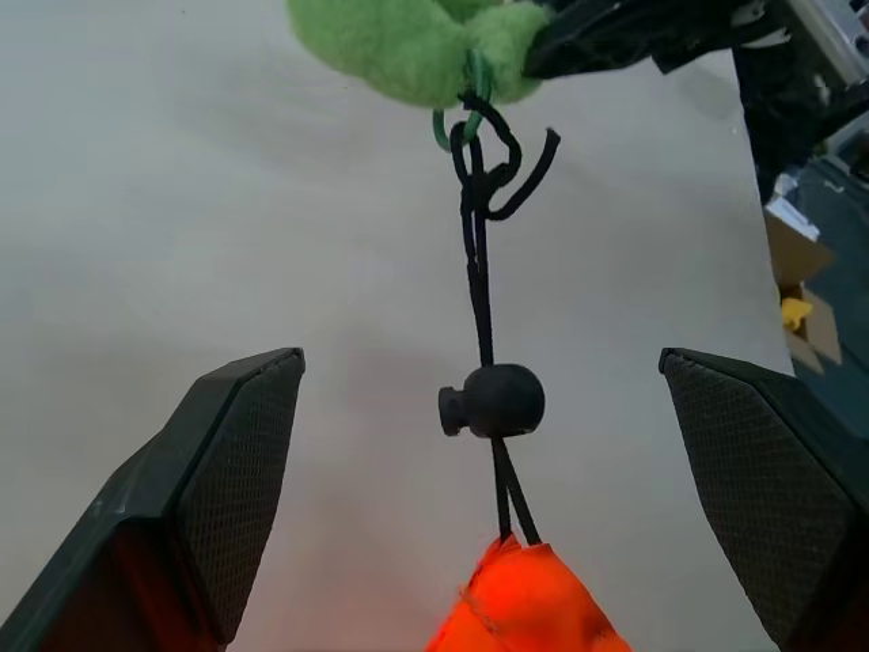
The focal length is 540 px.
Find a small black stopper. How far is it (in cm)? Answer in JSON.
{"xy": [503, 400], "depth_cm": 9.6}
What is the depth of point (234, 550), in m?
0.07
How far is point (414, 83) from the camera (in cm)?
13.0
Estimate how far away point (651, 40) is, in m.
0.15
